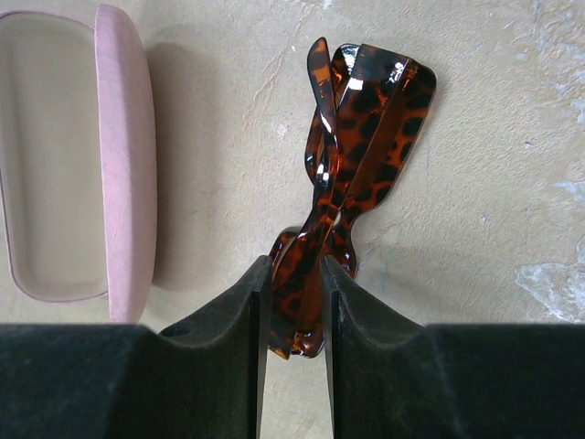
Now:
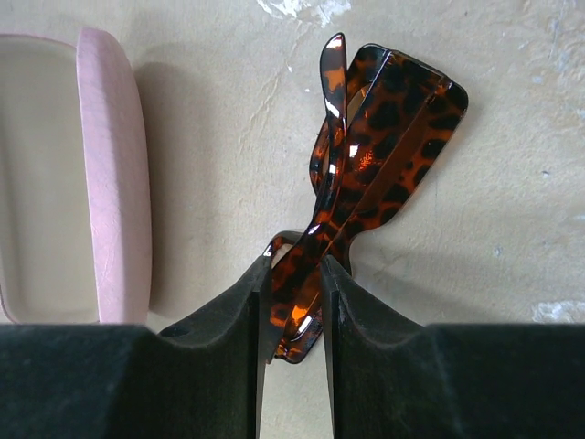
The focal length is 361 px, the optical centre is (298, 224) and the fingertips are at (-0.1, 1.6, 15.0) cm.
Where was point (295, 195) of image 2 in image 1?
[296, 168]
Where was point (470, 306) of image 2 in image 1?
[458, 270]
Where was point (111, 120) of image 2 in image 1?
[125, 90]
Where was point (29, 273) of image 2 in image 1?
[38, 244]
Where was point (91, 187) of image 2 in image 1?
[105, 154]
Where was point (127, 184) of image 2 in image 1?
[137, 153]
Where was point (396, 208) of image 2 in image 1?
[388, 187]
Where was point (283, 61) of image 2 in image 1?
[287, 41]
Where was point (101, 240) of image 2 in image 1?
[112, 206]
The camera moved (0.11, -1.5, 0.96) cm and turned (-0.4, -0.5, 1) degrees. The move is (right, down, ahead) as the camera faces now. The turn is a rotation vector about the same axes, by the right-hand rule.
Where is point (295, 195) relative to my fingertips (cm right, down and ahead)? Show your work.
Match in image 1: (296, 168)
Lens distortion: small
With the camera's turn undone = (296, 168) rotated by (0.4, 0.5, -1) degrees = (298, 165)
Parallax in y = 165 - 195 = -30 px
Pixels from centre = 165 - 224 = -59 px
Depth = (focal length × move down - pixels from centre × move ahead) / parallax = (361 × (-1.5) - (-59) × 0.96) / (-30) = (-541.5 - (-56.64)) / (-30) = -484.86 / (-30) = 16.2 cm
Right of the camera = (x - centre x) × depth / focal length = (295 - 298) × 16.2 / 361 = -0.1 cm
Down from the camera = (y - centre y) × depth / focal length = (195 - 224) × 16.2 / 361 = -1.3 cm
From the fingertips = (right, down, depth) - fingertips = (-0.1, -1.3, 16.2) - (-0.1, 1.6, 15.0) = (0.0, -2.9, 1.2) cm
Would the fingertips close on that exact spot? no
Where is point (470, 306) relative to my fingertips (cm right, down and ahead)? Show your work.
Match in image 1: (458, 270)
Lens distortion: small
With the camera's turn undone = (458, 270) rotated by (0.4, 0.5, -1) degrees = (462, 265)
Parallax in y = 265 - 306 = -41 px
Pixels from centre = 265 - 224 = 41 px
Depth = (focal length × move down - pixels from centre × move ahead) / parallax = (361 × (-1.5) - 41 × 0.96) / (-41) = (-541.5 - 39.36) / (-41) = -580.86 / (-41) = 14.2 cm
Right of the camera = (x - centre x) × depth / focal length = (470 - 298) × 14.2 / 361 = 6.8 cm
Down from the camera = (y - centre y) × depth / focal length = (306 - 224) × 14.2 / 361 = 3.2 cm
From the fingertips = (right, down, depth) - fingertips = (6.8, 3.2, 14.2) - (-0.1, 1.6, 15.0) = (6.9, 1.6, -0.8) cm
Would the fingertips close on that exact spot? no
